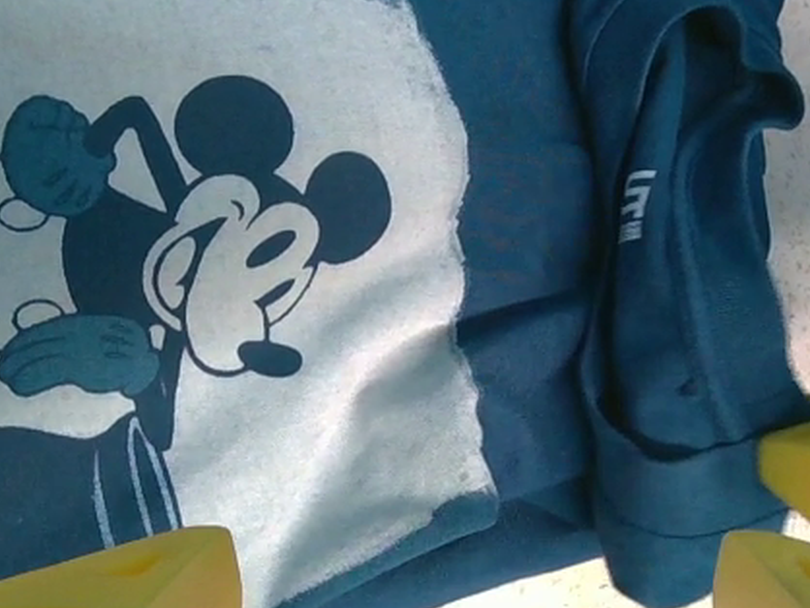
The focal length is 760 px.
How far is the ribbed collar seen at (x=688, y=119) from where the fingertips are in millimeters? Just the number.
180

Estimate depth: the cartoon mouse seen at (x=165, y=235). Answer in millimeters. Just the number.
166

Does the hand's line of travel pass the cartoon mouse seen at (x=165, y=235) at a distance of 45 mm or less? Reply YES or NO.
NO.

